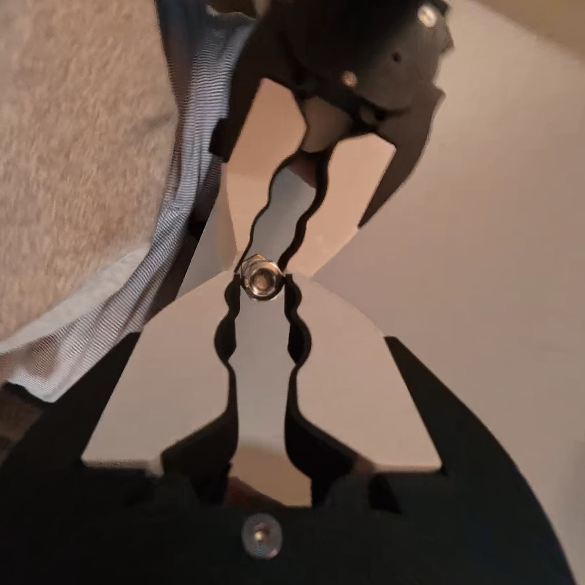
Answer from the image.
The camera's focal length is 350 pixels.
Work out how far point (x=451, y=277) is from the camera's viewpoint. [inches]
13.0 inches

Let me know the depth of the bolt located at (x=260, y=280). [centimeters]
14.5 centimeters

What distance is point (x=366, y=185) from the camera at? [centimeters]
16.9 centimeters

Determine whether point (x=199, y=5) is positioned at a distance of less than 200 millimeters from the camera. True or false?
False

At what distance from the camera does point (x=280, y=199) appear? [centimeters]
29.1 centimeters

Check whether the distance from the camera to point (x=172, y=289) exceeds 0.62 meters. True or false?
False

